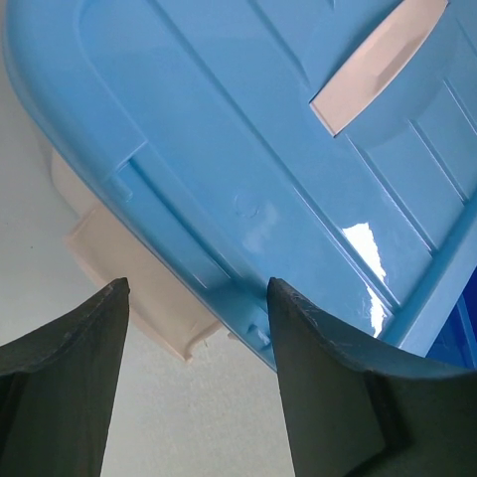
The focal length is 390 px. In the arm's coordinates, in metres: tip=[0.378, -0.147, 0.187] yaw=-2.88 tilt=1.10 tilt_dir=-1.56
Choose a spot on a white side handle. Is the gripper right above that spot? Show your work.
White side handle: at (374, 65)
Spot straight below the gripper: (197, 287)
Gap right in the picture ≈ 0.100 m
Gap up in the picture ≈ 0.117 m
Picture right, in the arm's axes = (cos(yaw), sin(yaw)) = (cos(-2.88), sin(-2.88)) = (-0.966, -0.259)
Picture up, in the arm's axes = (-sin(yaw), cos(yaw)) = (0.259, -0.966)
Move = gap right * picture right + gap up * picture up = 0.100 * (-0.966, -0.259) + 0.117 * (0.259, -0.966) = (-0.066, -0.139) m
New position = tip + move = (0.378, -0.147) + (-0.066, -0.139) = (0.312, -0.286) m
Length of the move = sqrt((-0.066)^2 + (-0.139)^2) = 0.154 m
Lined up (within 0.02 m)? 0.154 >= 0.02, so no
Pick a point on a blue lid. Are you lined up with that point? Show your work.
Blue lid: at (173, 101)
Spot straight below the gripper: (197, 287)
Gap right in the picture ≈ -0.012 m
Gap up in the picture ≈ 0.071 m
Picture right, in the arm's axes = (cos(yaw), sin(yaw)) = (cos(-2.88), sin(-2.88)) = (-0.966, -0.259)
Picture up, in the arm's axes = (-sin(yaw), cos(yaw)) = (0.259, -0.966)
Move = gap right * picture right + gap up * picture up = -0.012 * (-0.966, -0.259) + 0.071 * (0.259, -0.966) = (0.030, -0.065) m
New position = tip + move = (0.378, -0.147) + (0.030, -0.065) = (0.408, -0.212) m
Length of the move = sqrt(0.030^2 + (-0.065)^2) = 0.072 m
Lined up (within 0.02 m)? 0.072 >= 0.02, so no
